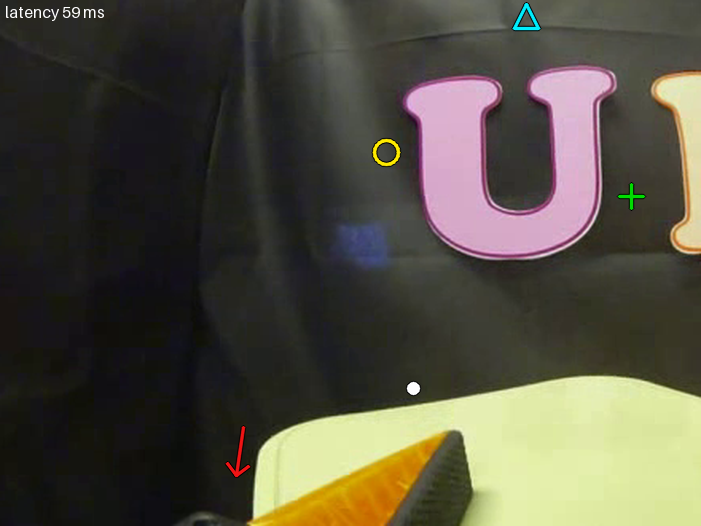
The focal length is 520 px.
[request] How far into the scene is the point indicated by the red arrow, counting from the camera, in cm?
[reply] 84.8
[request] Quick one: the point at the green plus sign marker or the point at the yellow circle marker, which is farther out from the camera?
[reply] point at the yellow circle marker
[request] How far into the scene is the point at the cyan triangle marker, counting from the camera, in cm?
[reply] 63.0
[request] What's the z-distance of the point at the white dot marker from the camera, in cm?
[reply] 71.9
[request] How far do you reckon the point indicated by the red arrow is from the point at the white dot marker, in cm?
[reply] 41.5
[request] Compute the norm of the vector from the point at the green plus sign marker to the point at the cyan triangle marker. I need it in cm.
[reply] 34.1
